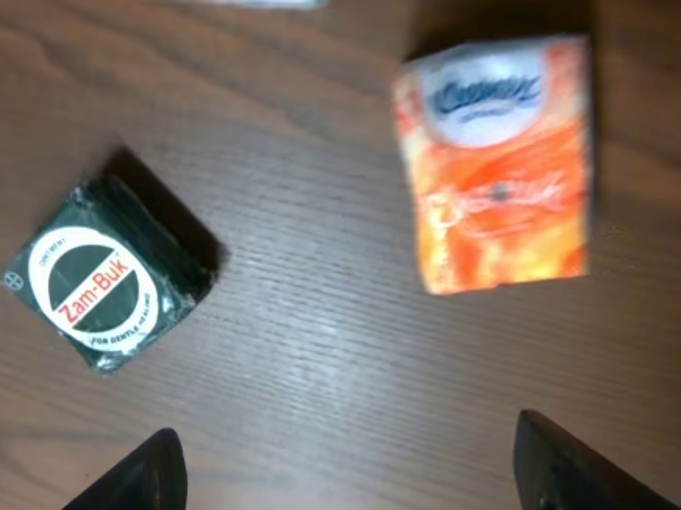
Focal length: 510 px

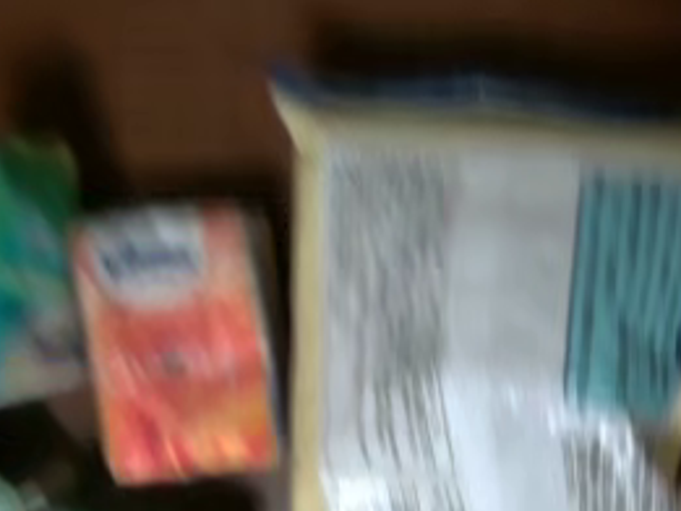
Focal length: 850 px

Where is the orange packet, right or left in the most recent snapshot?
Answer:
left
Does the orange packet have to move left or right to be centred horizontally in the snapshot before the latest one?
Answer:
left
